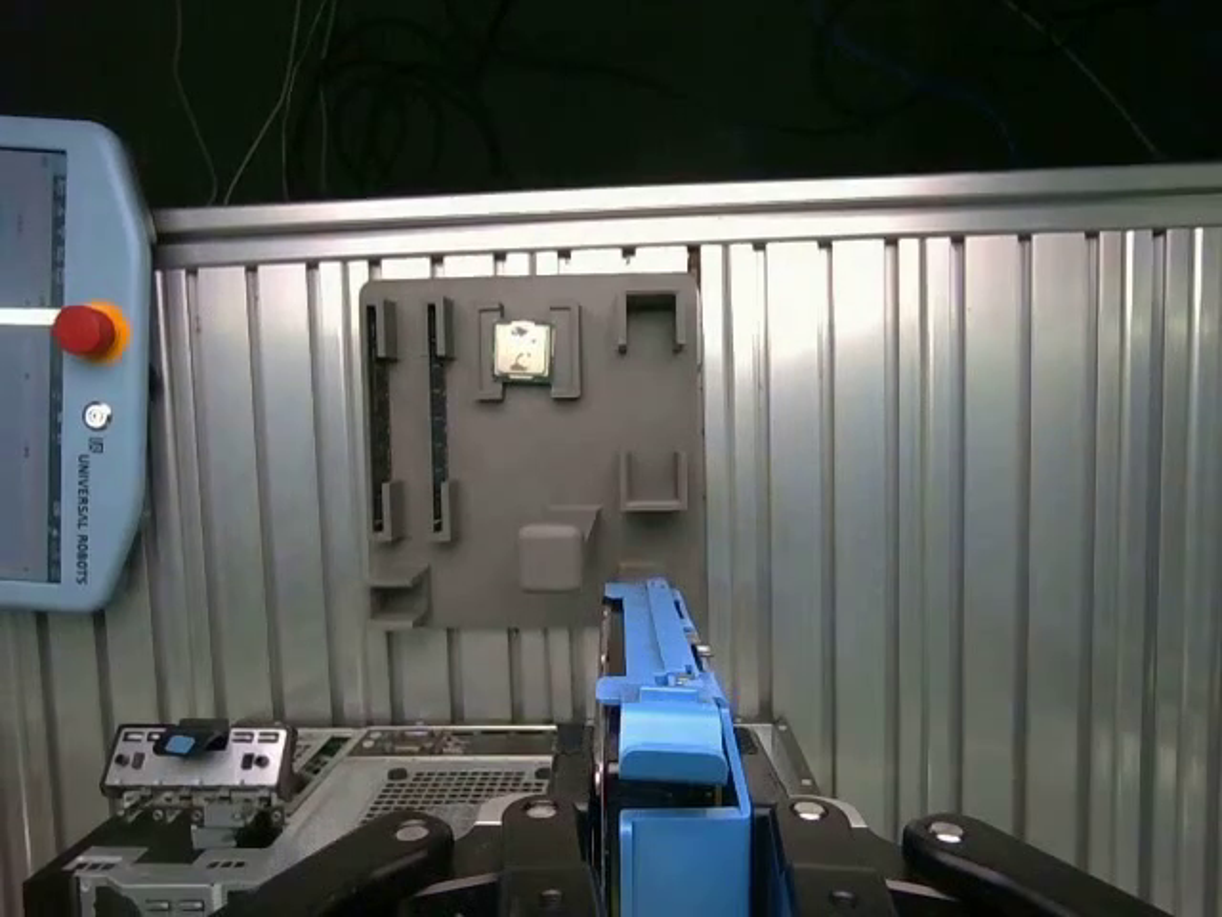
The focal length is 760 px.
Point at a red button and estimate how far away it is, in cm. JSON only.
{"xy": [83, 329], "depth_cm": 42.7}
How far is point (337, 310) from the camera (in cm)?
47.4
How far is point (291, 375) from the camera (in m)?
0.48
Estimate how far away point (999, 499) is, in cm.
46.4
